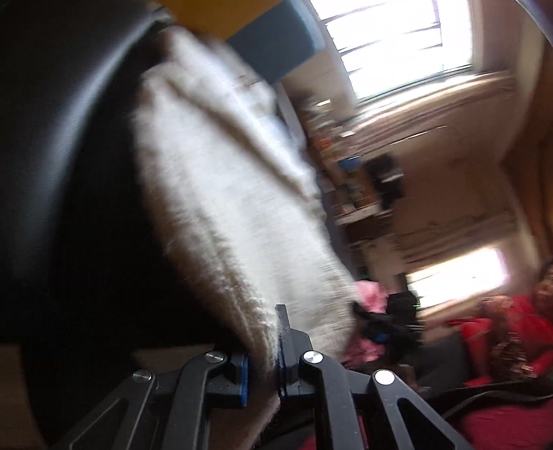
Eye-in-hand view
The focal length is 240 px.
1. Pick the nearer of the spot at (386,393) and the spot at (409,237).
the spot at (386,393)
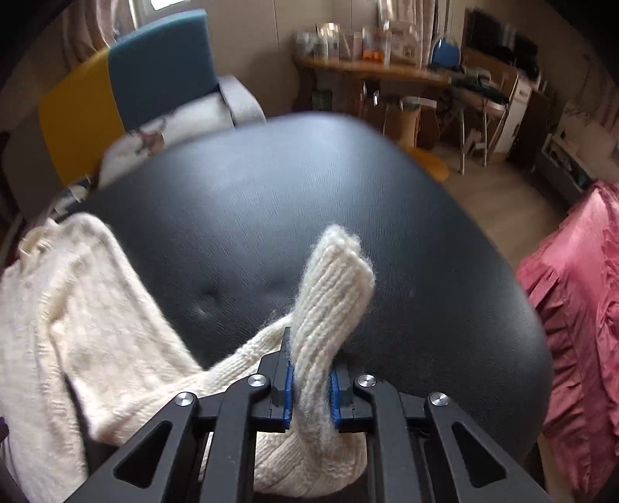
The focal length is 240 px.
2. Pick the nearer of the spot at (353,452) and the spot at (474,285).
the spot at (353,452)
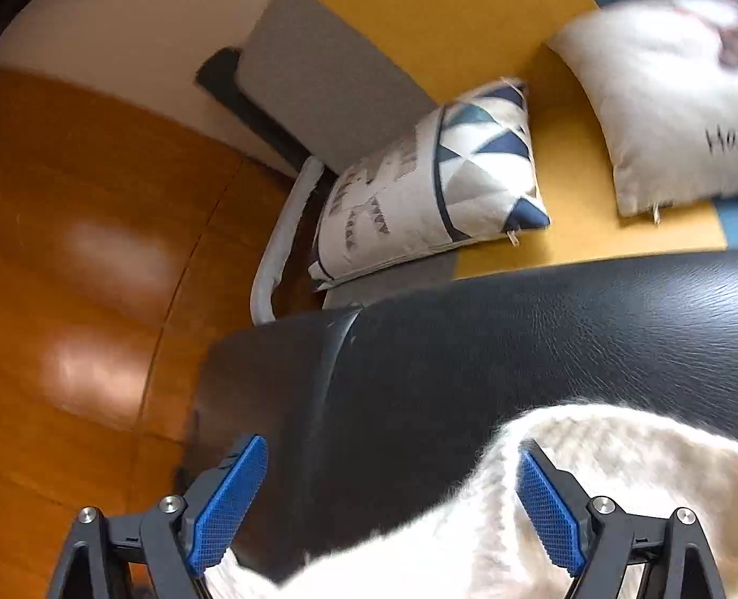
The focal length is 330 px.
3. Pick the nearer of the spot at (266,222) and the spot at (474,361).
the spot at (474,361)
